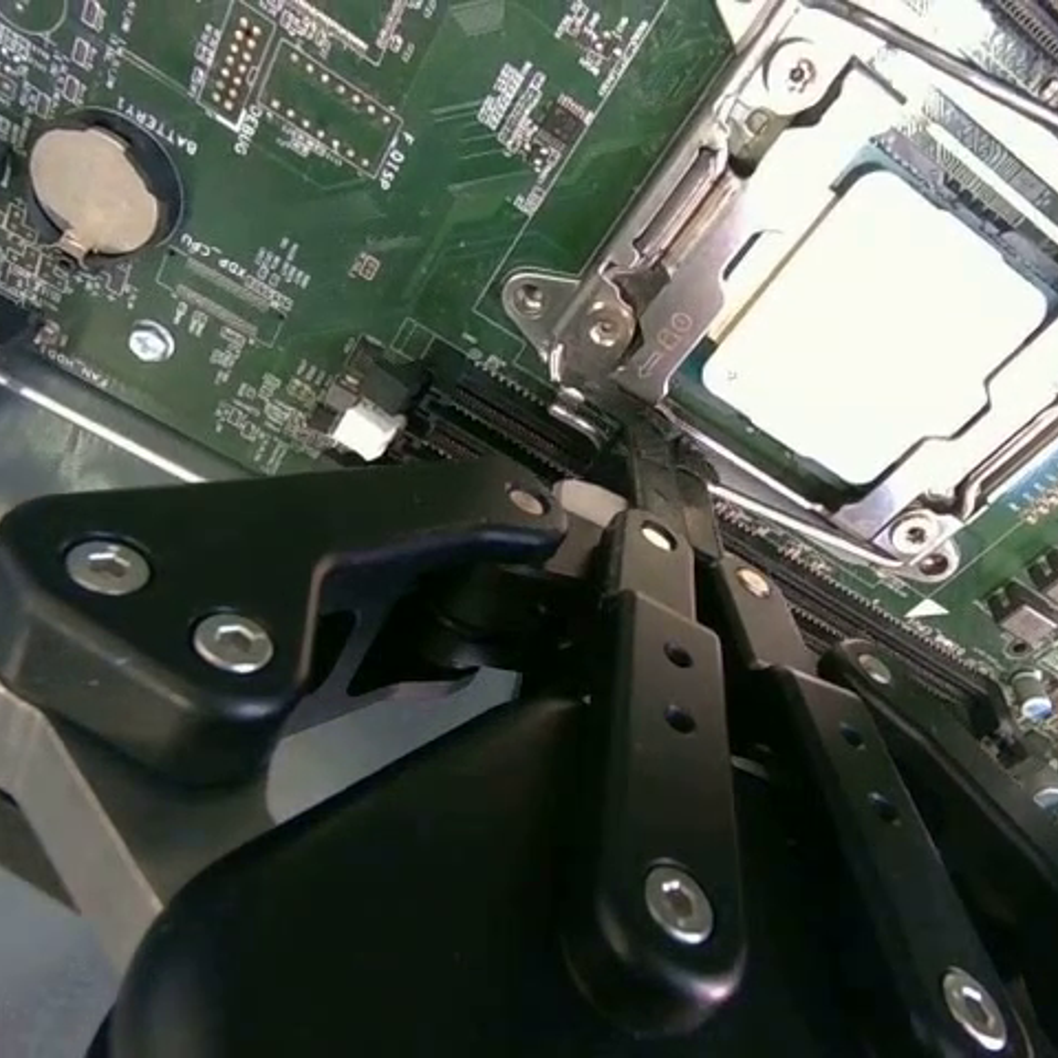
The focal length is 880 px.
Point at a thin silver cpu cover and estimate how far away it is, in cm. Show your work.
Position in the image: (884, 325)
Endpoints: (795, 448), (965, 226)
Apparent size = √((965 − 795)² + (448 − 226)²) = 280 px
Real size ≈ 4.3 cm
Distance from the camera = focal length × real size ÷ apparent size = 880 × 4.3 ÷ 280 = 13.5 cm
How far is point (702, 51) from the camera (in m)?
0.123
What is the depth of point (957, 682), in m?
0.184
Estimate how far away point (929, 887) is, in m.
0.075
